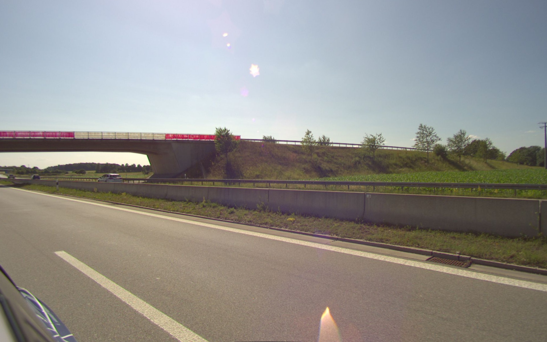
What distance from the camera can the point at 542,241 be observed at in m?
5.22

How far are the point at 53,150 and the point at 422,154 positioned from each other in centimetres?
7812

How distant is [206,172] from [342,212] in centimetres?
4011

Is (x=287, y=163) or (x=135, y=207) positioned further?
(x=287, y=163)

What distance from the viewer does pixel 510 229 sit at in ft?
18.5

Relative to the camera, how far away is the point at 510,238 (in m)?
5.52

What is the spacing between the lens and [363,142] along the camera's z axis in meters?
63.5

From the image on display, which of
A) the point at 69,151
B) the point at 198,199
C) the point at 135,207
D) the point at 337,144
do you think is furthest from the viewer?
the point at 337,144

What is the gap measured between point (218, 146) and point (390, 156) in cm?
4277

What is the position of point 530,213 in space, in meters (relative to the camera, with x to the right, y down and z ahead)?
(5.09, 0.83, 5.55)

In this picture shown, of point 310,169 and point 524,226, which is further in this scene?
point 310,169

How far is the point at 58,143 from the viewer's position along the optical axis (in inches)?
1777

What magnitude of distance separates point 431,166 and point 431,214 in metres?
73.5

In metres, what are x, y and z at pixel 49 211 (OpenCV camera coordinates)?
(-9.30, 1.69, 12.03)

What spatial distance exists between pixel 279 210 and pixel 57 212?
9.28 m

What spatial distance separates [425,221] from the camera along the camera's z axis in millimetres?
6642

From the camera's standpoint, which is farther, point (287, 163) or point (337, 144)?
point (337, 144)

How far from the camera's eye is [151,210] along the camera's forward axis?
12.4m

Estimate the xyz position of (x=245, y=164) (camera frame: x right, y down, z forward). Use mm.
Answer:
(-3970, -862, 47871)

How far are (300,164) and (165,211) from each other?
42.8 m

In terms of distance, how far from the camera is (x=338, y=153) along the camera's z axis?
205 ft

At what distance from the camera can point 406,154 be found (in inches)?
2857

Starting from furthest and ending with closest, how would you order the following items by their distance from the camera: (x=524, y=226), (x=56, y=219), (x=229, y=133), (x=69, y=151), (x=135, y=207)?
(x=69, y=151)
(x=229, y=133)
(x=135, y=207)
(x=56, y=219)
(x=524, y=226)
